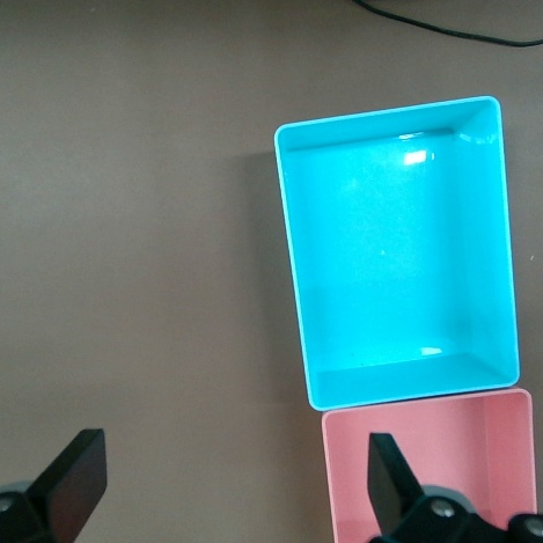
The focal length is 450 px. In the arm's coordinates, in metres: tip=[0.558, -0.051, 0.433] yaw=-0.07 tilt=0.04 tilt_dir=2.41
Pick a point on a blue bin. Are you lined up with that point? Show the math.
Blue bin: pixel (388, 112)
Spot straight below the gripper: (269, 294)
Offset right in the image ≈ 0.131 m
Offset up in the image ≈ 0.205 m
Image right, in the arm's axes = (cos(yaw), sin(yaw)) = (cos(-0.07), sin(-0.07)) = (0.998, -0.070)
Image up, in the arm's axes = (-sin(yaw), cos(yaw)) = (0.070, 0.998)
Move = offset right × image right + offset up × image up = 0.131 × (0.998, -0.070) + 0.205 × (0.070, 0.998) = (0.145, 0.195) m
New position = tip + move = (0.558, -0.051) + (0.145, 0.195) = (0.703, 0.144) m
Length of the move = √(0.145² + 0.195²) = 0.243 m
Lined up (within 0.02 m)? 0.243 ≥ 0.02, so no
